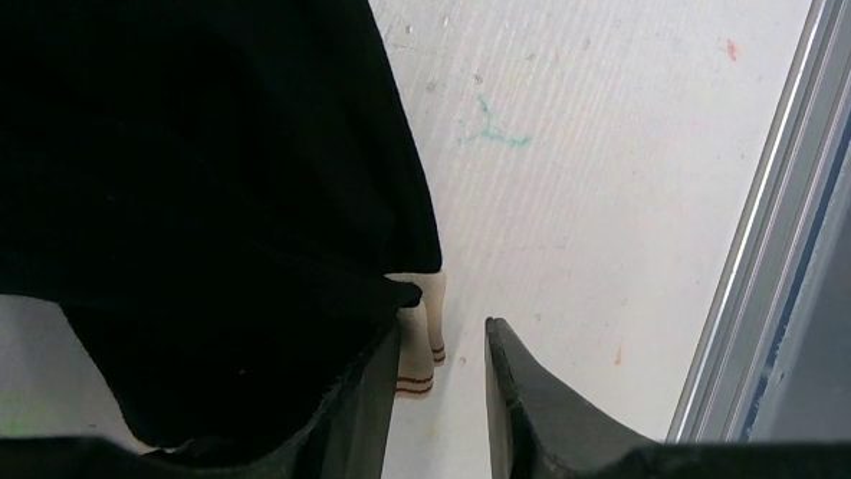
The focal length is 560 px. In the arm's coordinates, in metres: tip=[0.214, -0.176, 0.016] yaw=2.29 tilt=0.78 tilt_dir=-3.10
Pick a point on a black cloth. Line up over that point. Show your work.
Black cloth: at (216, 189)
Where the gripper would land: (418, 311)
Offset right in the image ≈ -0.049 m
Offset up in the image ≈ 0.040 m
Image right, in the arm's axes = (cos(yaw), sin(yaw)) = (cos(2.29), sin(2.29)) = (-0.659, 0.752)
Image up, in the arm's axes = (-sin(yaw), cos(yaw)) = (-0.752, -0.659)
Move = offset right · image right + offset up · image up = -0.049 · (-0.659, 0.752) + 0.040 · (-0.752, -0.659) = (0.002, -0.063) m
New position = tip + move = (0.214, -0.176) + (0.002, -0.063) = (0.216, -0.239) m
Length of the move = √(0.002² + (-0.063)²) = 0.063 m
Lined up before the move (within 0.02 m)? 0.063 ≥ 0.02, so no
